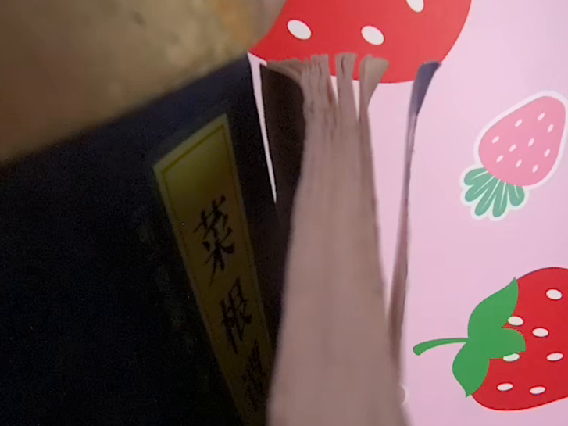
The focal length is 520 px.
Prompt: Guess how far point x=523, y=118 is from the lens. (in cm) Tell me briefly.
Response: Looks like 37.7 cm.

Prompt: How far into the scene is point x=517, y=375, counting from the camera (cm)? Tell me briefly.
Response: 48.9 cm.

Prompt: camera to point x=441, y=318 distance pls
(in cm) Answer in a sentence.
Response: The depth is 46.1 cm.

Prompt: In this image, which is closer: point x=256, y=26 or point x=524, y=14? Tell me briefly.
Response: Closer: point x=256, y=26

Prompt: Looking at this photo, would you say point x=489, y=219 is nearer to the camera than point x=460, y=30? (Y/N)
Response: N

